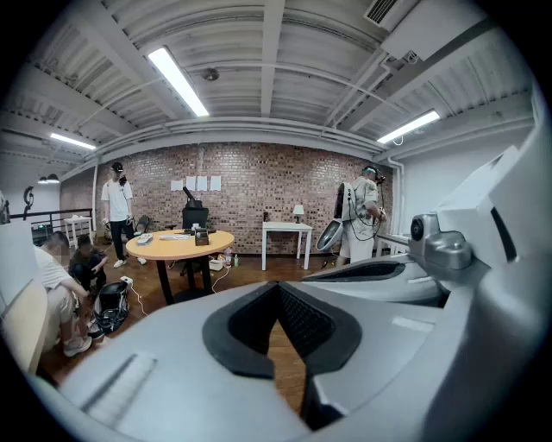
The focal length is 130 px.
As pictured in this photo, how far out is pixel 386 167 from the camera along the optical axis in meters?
2.936

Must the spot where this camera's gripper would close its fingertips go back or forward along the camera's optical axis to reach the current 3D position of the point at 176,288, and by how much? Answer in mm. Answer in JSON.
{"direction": "forward", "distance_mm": 1276}

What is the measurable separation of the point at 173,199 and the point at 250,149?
1.977 meters

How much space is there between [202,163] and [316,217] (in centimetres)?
271.3

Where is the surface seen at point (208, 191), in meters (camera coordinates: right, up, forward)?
(-1.385, 0.577, 2.462)

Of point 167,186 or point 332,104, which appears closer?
point 332,104

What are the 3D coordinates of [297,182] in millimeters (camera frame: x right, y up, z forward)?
(443, 770, 2644)

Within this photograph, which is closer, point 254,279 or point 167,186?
point 254,279

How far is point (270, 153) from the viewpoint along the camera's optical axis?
2532 mm

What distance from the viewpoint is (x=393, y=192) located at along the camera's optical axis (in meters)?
3.029

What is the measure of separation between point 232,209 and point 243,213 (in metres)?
0.245

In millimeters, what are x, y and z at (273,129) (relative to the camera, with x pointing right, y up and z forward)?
(-40, 1752, 2228)

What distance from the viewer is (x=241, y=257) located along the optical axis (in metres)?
2.609

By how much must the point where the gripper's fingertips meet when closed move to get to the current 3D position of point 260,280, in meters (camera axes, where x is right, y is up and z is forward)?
(-0.235, -0.870, 1.749)

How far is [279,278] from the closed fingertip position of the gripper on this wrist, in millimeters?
2023

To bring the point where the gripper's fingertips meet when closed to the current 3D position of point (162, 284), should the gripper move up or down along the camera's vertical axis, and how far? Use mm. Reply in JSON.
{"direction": "down", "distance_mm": 579}

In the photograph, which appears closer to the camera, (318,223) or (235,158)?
(235,158)

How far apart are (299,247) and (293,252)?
0.631 ft

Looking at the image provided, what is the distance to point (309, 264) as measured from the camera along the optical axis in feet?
7.995

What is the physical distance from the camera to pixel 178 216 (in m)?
2.437

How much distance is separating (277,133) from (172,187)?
2.572 m

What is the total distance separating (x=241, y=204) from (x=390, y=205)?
4.060 metres

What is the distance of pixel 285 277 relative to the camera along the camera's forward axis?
1.954 m

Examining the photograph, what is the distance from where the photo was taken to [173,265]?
1.985 metres

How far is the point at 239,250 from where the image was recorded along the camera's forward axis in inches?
104.20
